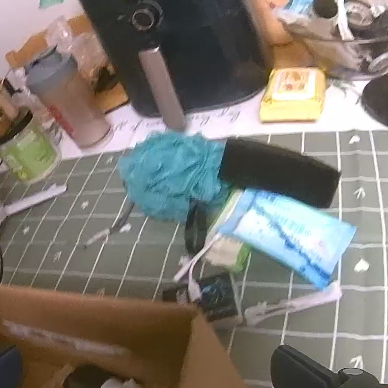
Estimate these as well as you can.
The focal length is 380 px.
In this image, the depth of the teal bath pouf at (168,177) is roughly 0.413 meters.
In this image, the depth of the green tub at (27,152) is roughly 0.622 meters.
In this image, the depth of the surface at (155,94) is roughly 0.541 meters.
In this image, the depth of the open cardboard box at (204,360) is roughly 0.182 meters.
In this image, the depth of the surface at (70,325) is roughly 0.246 meters.
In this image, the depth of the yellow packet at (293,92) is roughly 0.527 meters.
